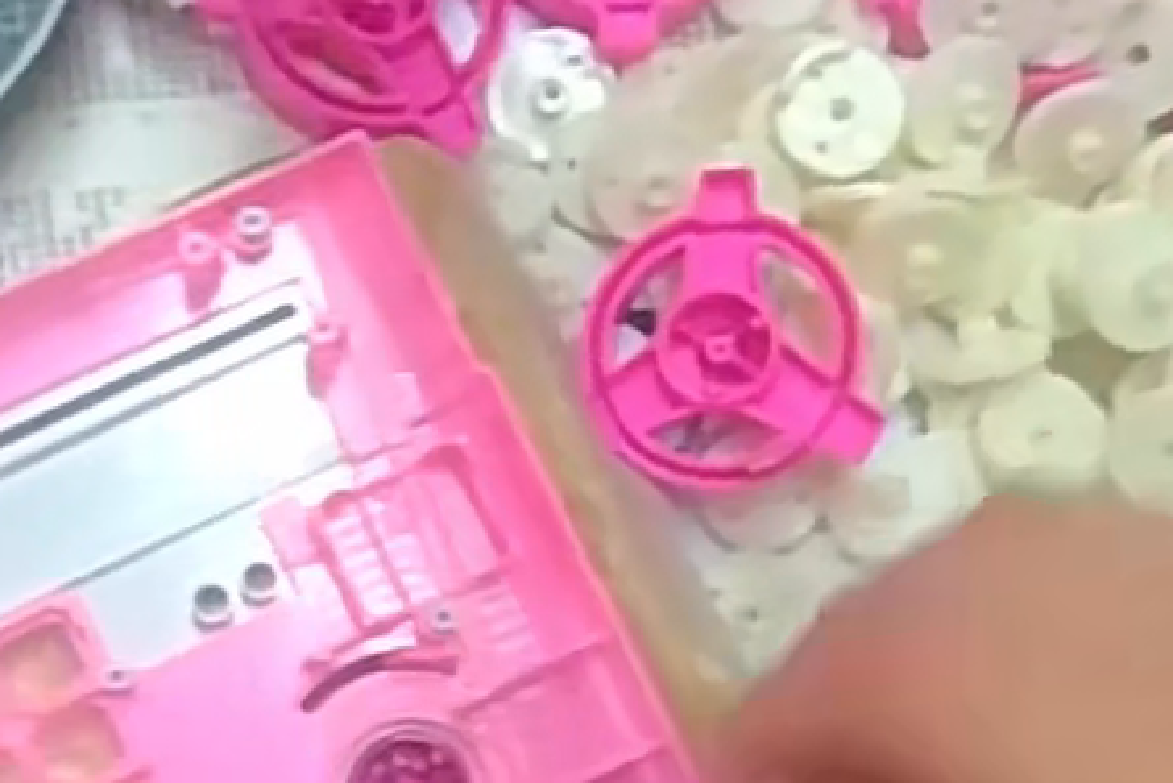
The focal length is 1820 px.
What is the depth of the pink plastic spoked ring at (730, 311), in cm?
31.7
